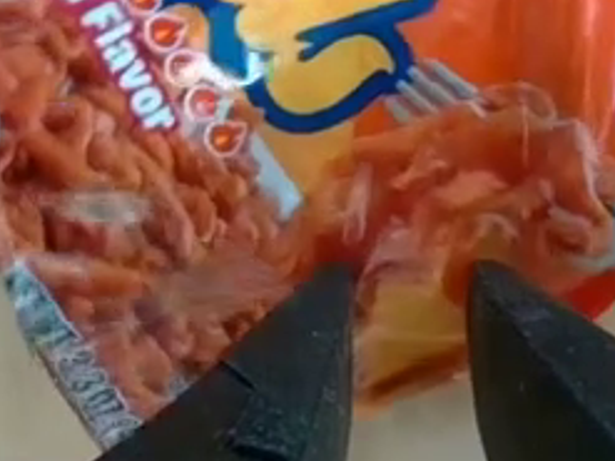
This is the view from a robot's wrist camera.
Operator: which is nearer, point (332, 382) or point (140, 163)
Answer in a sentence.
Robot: Point (332, 382) and point (140, 163) differ in depth, and the closer of them is point (332, 382).
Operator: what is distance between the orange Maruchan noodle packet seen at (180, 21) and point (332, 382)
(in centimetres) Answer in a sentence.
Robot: The 3D distance between the orange Maruchan noodle packet seen at (180, 21) and point (332, 382) comes to 5.0 cm.
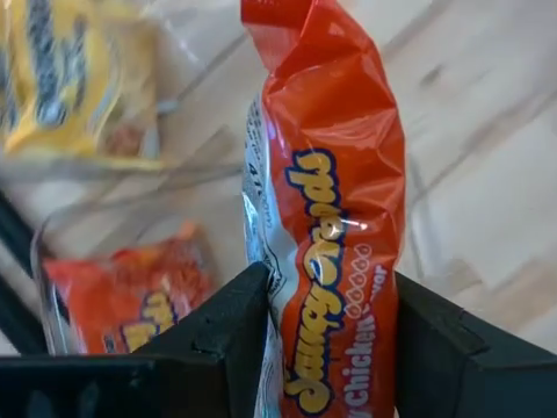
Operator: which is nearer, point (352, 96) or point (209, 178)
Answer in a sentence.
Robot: Point (352, 96) and point (209, 178) differ in depth, and the closer of them is point (352, 96).
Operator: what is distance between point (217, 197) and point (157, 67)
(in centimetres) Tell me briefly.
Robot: The 3D distance between point (217, 197) and point (157, 67) comes to 13.3 cm.
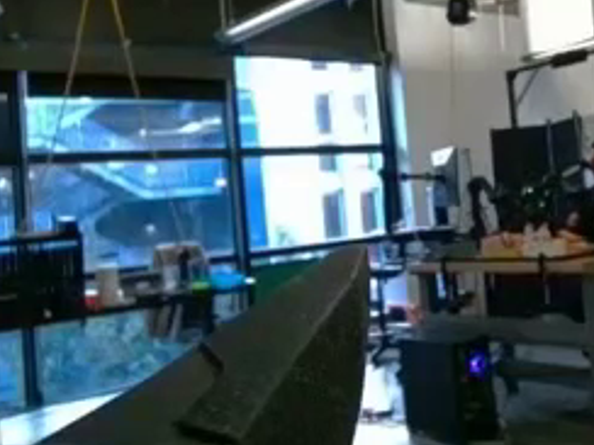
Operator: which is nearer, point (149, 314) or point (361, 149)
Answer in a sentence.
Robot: Point (149, 314) and point (361, 149) differ in depth, and the closer of them is point (149, 314).
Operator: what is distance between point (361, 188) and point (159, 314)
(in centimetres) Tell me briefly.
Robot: The 3D distance between point (361, 188) and point (159, 314) comes to 167.0 cm.
